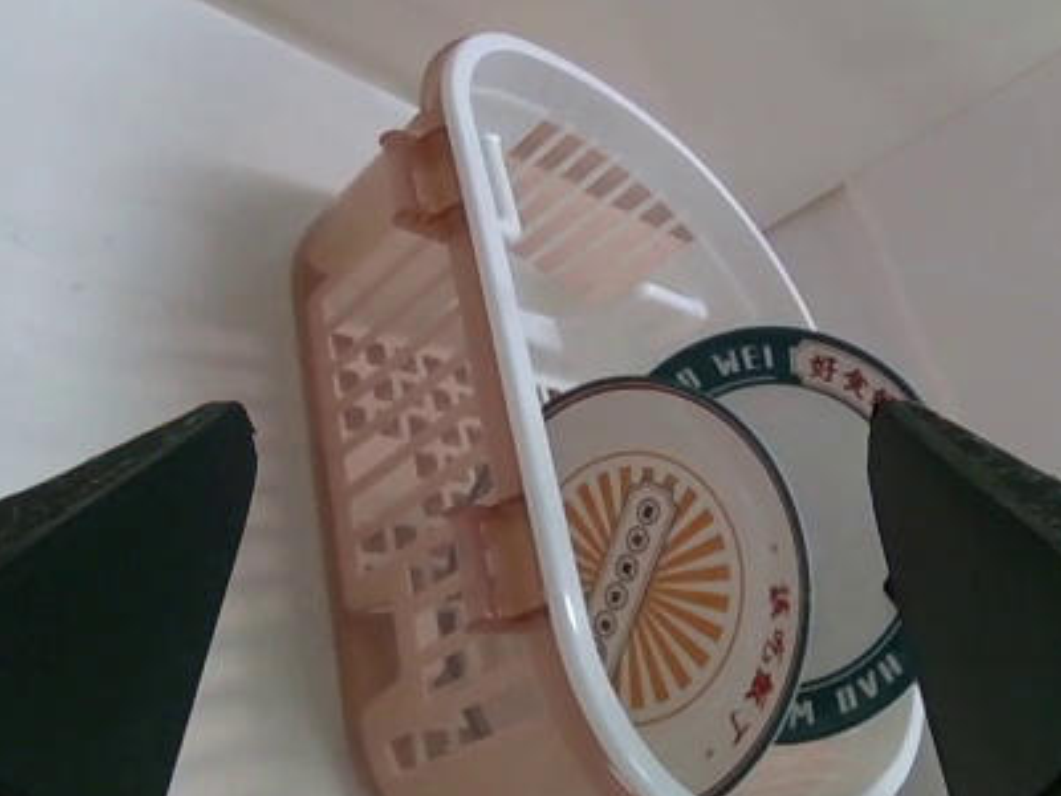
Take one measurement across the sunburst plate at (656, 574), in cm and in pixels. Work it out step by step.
True size ≈ 17.3 cm
Opposite edges: (646, 380), (745, 777)
Size in pixels = √((745 − 646)² + (777 − 380)²) = 409 px
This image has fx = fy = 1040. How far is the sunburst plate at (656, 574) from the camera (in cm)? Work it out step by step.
Depth = focal length × true size ÷ size in pixels = 1040 × 17.3 ÷ 409 = 44.0 cm
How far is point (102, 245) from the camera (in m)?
0.485
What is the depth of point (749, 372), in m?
0.522
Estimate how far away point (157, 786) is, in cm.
11.7
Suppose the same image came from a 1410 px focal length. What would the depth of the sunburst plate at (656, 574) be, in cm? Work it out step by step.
Depth = focal length × true size ÷ size in pixels = 1410 × 17.3 ÷ 409 = 59.6 cm
